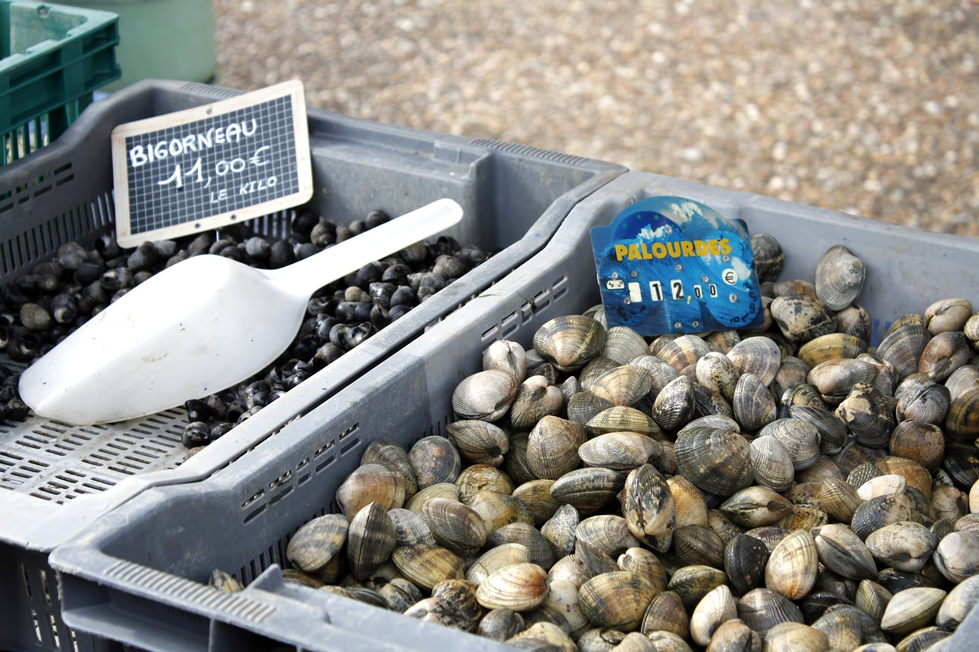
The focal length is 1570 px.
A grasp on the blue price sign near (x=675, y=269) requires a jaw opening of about 10.8 centimeters.
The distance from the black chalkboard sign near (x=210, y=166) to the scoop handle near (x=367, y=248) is 17.1 centimeters.
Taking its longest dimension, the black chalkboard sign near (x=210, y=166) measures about 14.3 centimeters.
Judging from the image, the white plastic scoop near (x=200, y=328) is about 28.2 centimeters long.
